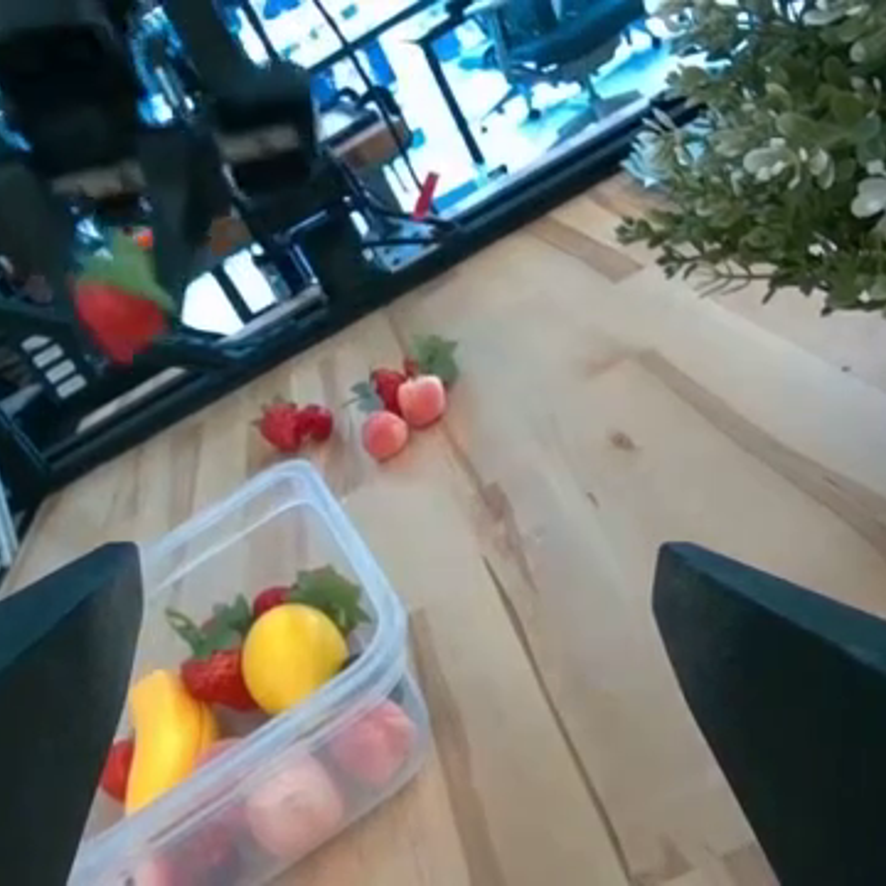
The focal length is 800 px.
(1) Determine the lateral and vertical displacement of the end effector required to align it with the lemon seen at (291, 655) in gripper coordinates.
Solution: It's 3.3 centimetres to the left and 13.5 centimetres down in the gripper's frame.
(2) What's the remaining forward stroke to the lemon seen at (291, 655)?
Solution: Estimated 17.1 centimetres.
